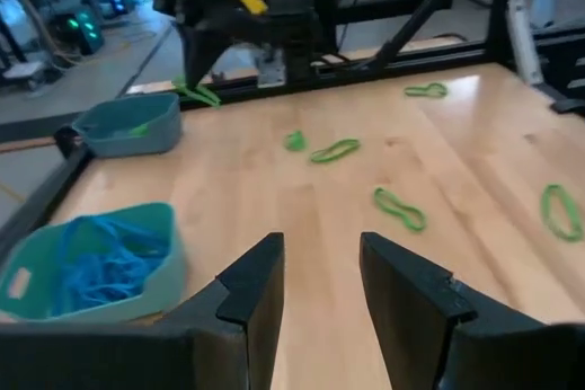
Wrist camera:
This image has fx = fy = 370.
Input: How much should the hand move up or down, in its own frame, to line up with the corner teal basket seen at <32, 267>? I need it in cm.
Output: 13.5 centimetres down
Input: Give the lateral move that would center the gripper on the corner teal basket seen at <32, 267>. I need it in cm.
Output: 26.3 centimetres left
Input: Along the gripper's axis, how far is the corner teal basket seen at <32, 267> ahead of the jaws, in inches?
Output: 8.1 inches
